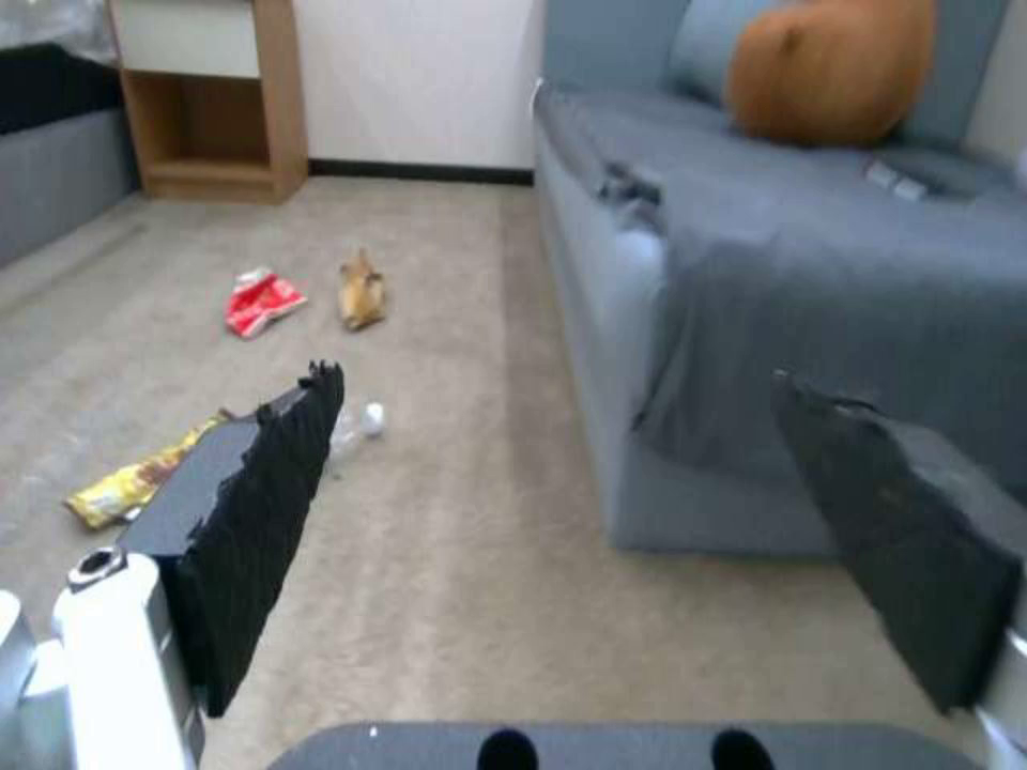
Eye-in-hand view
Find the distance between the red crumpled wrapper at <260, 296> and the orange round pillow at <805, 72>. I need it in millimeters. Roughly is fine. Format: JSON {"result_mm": 1033}
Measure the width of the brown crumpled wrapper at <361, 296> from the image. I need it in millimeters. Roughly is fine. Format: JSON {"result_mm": 94}
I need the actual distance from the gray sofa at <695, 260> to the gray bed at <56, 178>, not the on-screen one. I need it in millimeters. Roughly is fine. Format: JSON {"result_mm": 1572}
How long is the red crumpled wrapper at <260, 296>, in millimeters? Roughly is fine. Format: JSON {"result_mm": 147}
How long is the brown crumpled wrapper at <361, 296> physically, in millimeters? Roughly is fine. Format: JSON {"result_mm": 157}
